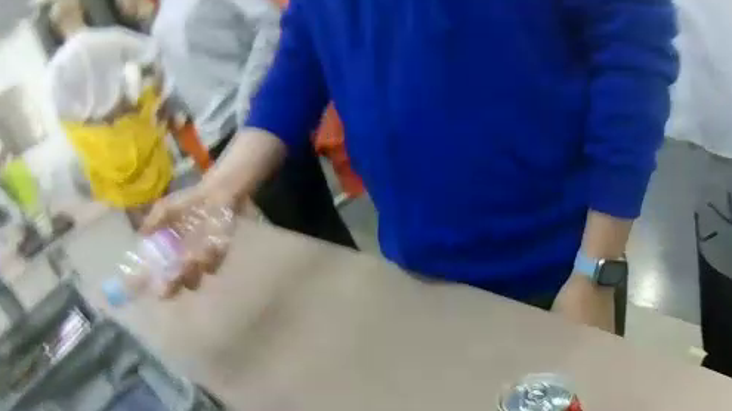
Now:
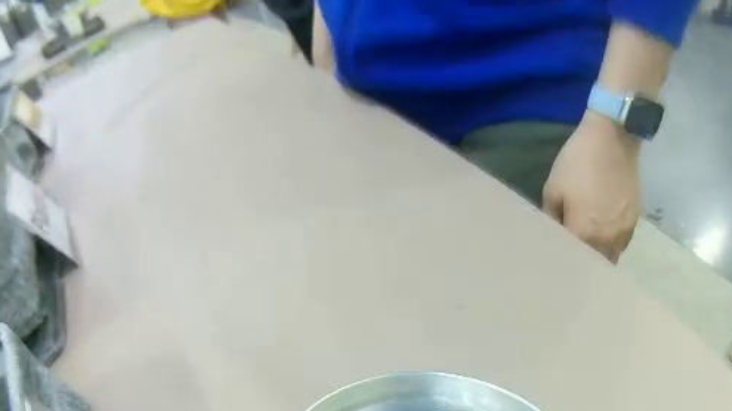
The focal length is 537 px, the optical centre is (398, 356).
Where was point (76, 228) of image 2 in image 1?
[205, 384]
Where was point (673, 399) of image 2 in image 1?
[631, 373]
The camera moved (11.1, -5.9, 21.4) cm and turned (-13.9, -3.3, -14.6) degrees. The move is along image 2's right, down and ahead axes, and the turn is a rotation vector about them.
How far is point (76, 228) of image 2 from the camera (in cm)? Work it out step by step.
Same point in image 1: (205, 384)
Lens distortion: too large to triangulate
Depth ≈ 42.5 cm
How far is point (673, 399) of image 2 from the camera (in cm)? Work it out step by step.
Same point in image 1: (631, 373)
Lens distortion: too large to triangulate
Depth ≈ 24.3 cm
